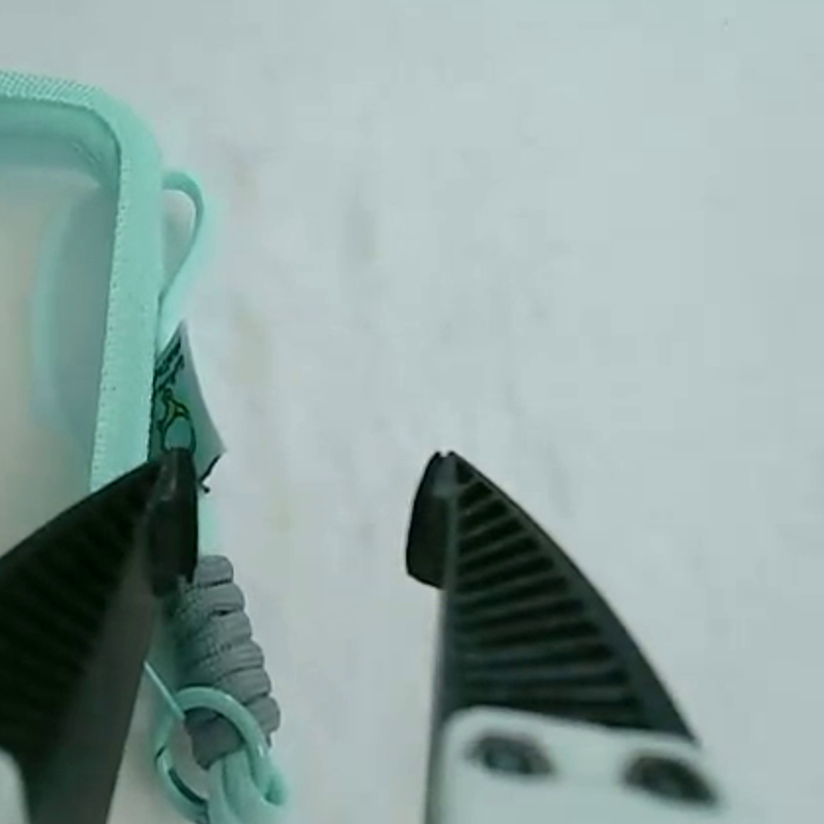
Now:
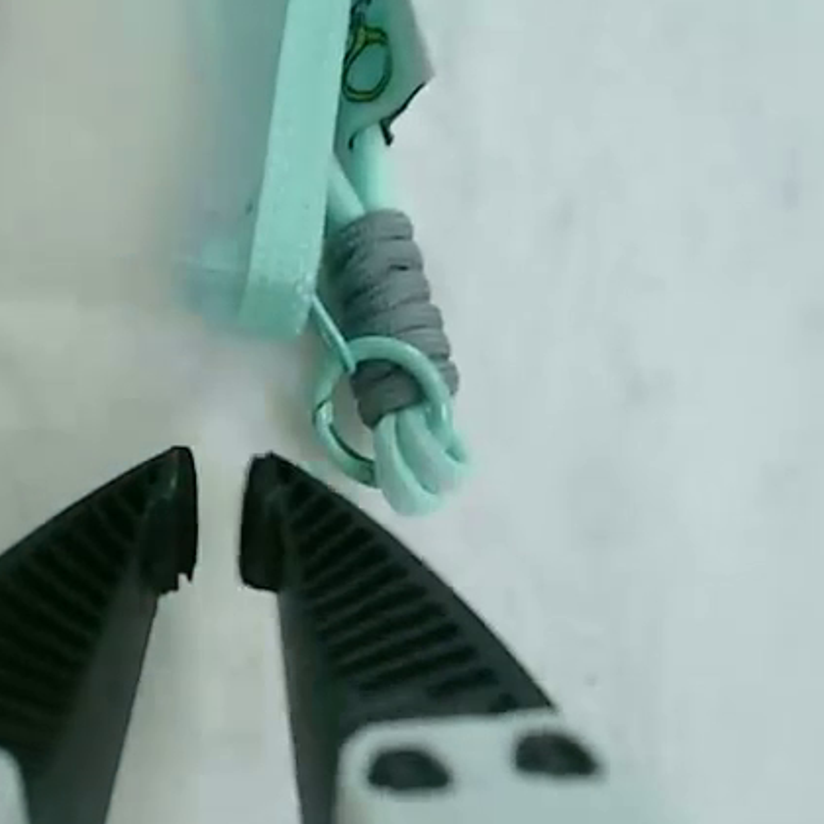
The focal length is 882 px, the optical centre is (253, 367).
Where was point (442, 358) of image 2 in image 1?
[263, 696]
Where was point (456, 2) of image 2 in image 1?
[258, 365]
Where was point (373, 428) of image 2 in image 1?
[206, 770]
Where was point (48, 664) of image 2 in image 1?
on the gripper
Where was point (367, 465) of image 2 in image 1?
[203, 809]
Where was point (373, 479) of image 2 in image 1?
[208, 823]
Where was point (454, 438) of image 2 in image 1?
[273, 778]
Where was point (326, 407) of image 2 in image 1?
[165, 754]
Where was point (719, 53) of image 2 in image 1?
[480, 384]
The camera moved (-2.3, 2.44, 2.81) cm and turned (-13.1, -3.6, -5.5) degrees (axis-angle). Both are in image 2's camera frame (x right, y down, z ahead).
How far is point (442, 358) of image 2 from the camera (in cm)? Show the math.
Same point in image 1: (263, 696)
Lens distortion: small
Corrected for the turn = (263, 696) rotated by (13.1, 3.6, 5.5) degrees = (296, 484)
Disparity in x = 296 - 442 = -146 px
Pixels from centre = 296 - 253 = 43 px
Depth = (focal length * move right - pixels from centre * move ahead) / disparity = (882 * (-2.3) - 43 * 2.81) / (-146) = (-2028.6 - 120.83) / (-146) = -2149.43 / (-146) = 14.7 cm
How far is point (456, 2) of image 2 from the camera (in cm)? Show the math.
Same point in image 1: (258, 365)
Lens distortion: small
Corrected for the turn = (258, 365) rotated by (13.1, 3.6, 5.5) degrees = (325, 163)
Disparity in y = 163 - 2 = 161 px
Pixels from centre = 163 - 367 = -204 px
Depth = (focal length * move down - pixels from centre * move ahead) / disparity = (882 * 2.44 - (-204) * 2.81) / 161 = (2152.08 - (-573.24)) / 161 = 2725.32 / 161 = 16.9 cm
